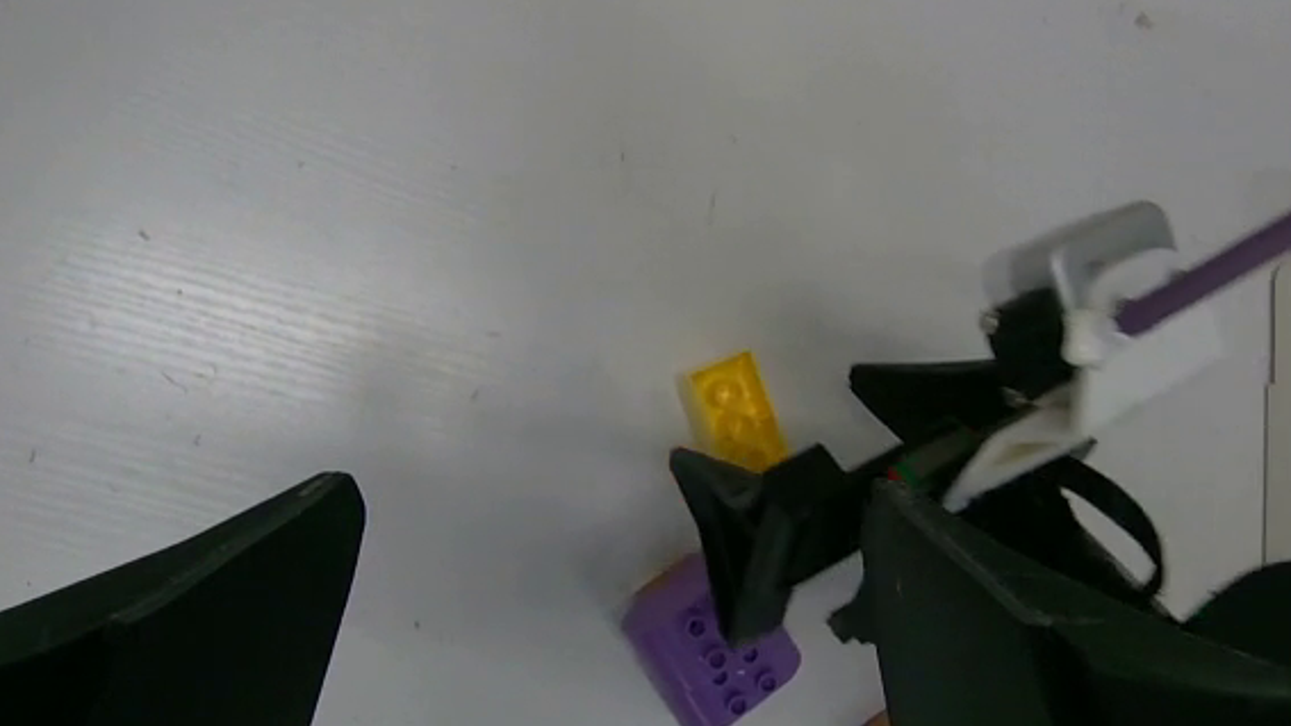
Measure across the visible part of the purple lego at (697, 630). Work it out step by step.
Actual size ≈ 6.6 cm
Opposite edges: (658, 576), (753, 706)
Size in pixels = √((753 - 658)² + (706 - 576)²) = 161 px
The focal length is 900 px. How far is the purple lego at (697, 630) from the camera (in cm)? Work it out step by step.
Distance from the camera = focal length · actual size / size in pixels = 900 · 6.6 / 161 = 36.9 cm
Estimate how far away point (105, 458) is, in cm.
33.4
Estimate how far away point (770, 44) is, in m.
0.404
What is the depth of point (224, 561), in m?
0.104
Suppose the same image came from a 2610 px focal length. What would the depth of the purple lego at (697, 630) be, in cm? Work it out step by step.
Distance from the camera = focal length · actual size / size in pixels = 2610 · 6.6 / 161 = 107.0 cm
